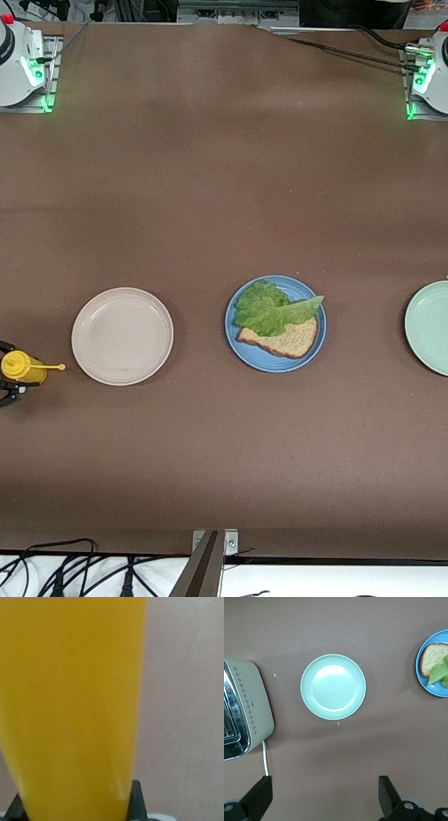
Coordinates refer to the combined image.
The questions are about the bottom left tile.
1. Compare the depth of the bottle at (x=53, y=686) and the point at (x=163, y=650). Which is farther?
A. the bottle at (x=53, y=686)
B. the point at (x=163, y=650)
B
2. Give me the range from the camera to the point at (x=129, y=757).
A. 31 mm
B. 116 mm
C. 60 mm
B
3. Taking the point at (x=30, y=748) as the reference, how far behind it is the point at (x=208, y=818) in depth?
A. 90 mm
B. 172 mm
A
